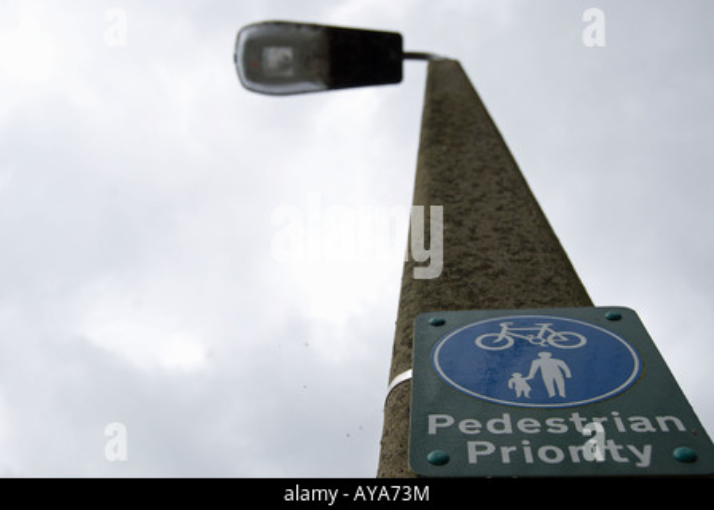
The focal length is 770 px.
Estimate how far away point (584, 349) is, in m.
1.012
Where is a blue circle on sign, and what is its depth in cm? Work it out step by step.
Pixel: (536, 362)
Endpoints: (432, 357), (641, 365)
Apparent span = sqrt((641 - 432)**2 + (365 - 357)**2) = 209 px
True span ~ 27.0 cm
Distance from the camera = focal length * true span / apparent span = 770 * 27.0 / 209 = 99.5 cm
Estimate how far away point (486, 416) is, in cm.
92.7
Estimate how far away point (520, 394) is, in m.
0.948
